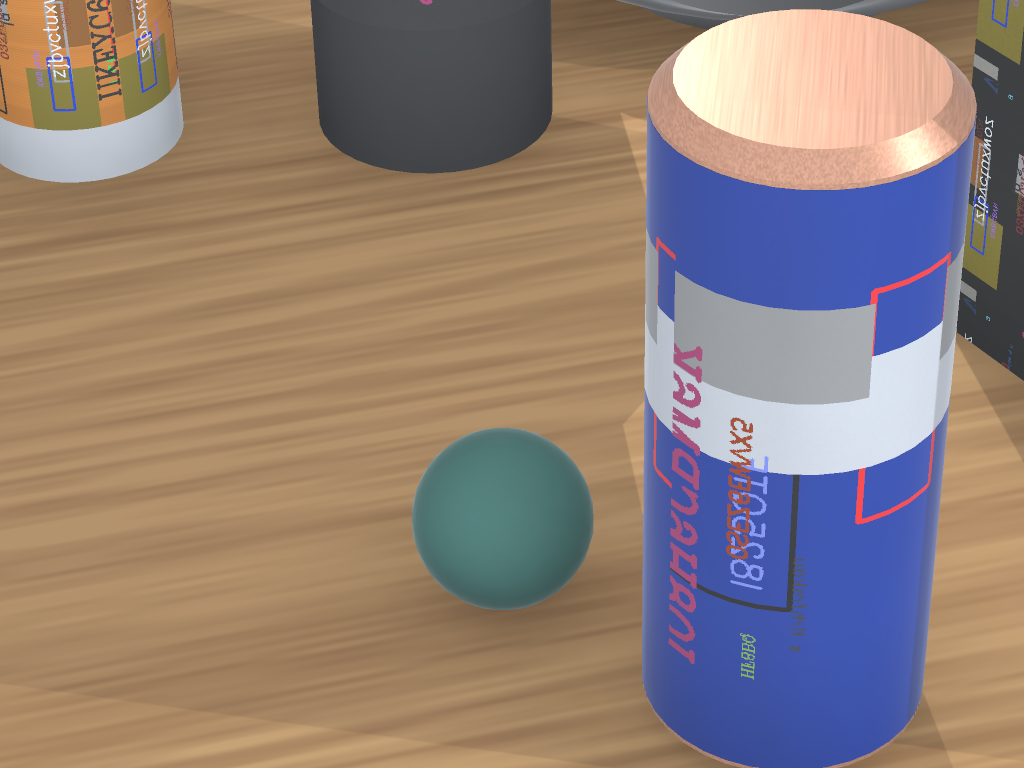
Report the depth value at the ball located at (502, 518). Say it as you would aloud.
fifty-one centimetres
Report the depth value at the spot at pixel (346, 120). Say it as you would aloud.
sixty-seven centimetres
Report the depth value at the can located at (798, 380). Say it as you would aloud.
forty-three centimetres
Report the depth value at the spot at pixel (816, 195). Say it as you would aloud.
forty-one centimetres
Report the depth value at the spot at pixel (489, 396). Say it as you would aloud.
fifty-nine centimetres
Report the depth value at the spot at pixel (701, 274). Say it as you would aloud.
forty-three centimetres
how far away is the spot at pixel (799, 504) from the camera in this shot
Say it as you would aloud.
forty-five centimetres
